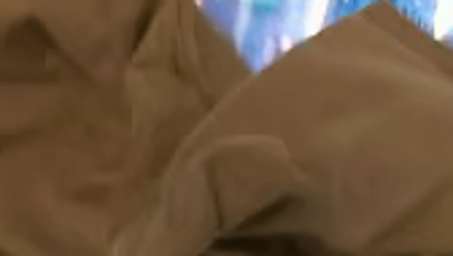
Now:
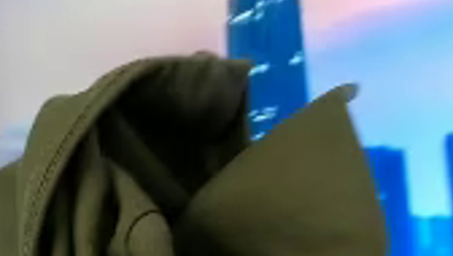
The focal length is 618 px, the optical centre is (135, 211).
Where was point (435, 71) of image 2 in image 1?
out of view
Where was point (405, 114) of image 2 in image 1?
out of view
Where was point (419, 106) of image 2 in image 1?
out of view
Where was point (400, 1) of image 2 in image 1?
out of view
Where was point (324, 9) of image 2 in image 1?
out of view
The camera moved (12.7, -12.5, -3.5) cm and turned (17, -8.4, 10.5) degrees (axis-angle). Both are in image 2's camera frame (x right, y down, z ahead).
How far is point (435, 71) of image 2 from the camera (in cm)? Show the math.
Match in image 1: out of view, so can't triangulate
Depth ≈ 23.4 cm
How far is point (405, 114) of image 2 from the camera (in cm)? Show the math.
Match in image 1: out of view, so can't triangulate
Depth ≈ 24.0 cm
